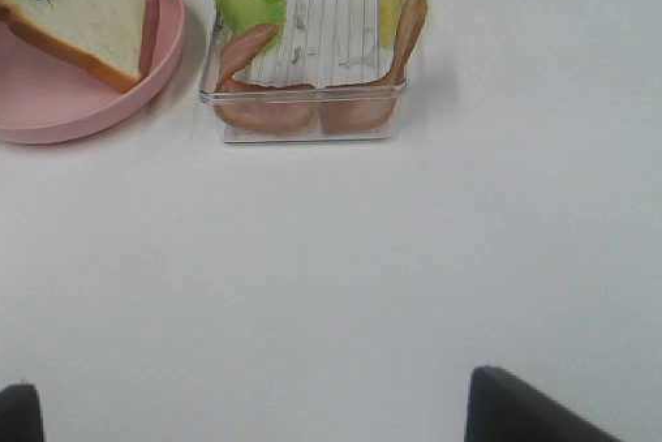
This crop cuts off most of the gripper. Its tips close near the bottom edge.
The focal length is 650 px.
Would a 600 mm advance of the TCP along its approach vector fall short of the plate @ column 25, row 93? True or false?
false
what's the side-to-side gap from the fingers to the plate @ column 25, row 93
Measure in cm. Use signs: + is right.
-16.1
